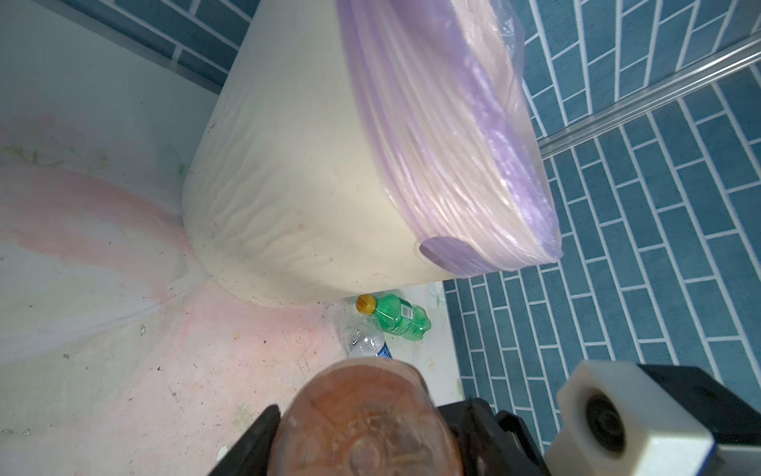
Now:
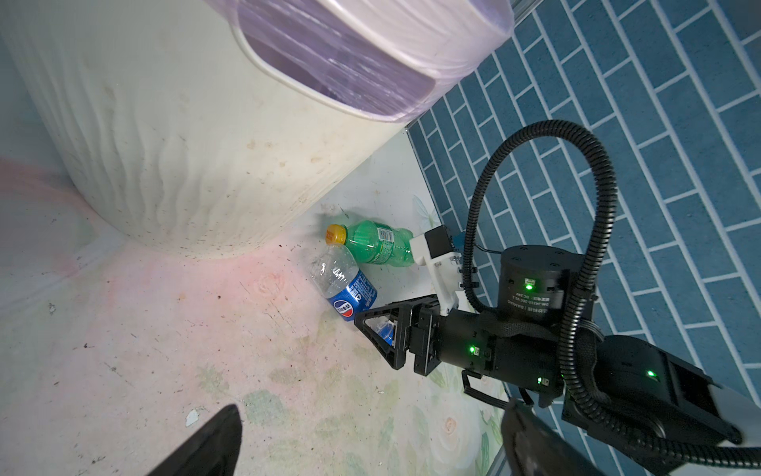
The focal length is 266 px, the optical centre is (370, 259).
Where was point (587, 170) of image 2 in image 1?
[579, 295]
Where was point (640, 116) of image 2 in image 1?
[625, 266]
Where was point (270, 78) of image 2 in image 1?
[418, 261]
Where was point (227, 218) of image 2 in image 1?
[312, 295]
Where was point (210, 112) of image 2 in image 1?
[365, 259]
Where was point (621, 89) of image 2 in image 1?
[613, 239]
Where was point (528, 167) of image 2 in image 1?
[529, 276]
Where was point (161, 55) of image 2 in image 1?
[360, 235]
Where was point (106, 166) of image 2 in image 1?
[248, 245]
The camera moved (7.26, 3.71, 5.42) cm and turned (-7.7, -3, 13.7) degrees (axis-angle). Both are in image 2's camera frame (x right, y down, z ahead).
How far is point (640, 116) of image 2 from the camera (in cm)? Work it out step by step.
Match in image 1: (625, 266)
Lens distortion: small, but non-square pixels can throw off triangulation
Depth ~ 43.2 cm
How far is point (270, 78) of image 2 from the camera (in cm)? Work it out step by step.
Match in image 1: (418, 261)
Lens distortion: small, but non-square pixels can throw off triangulation
Depth ~ 10.3 cm
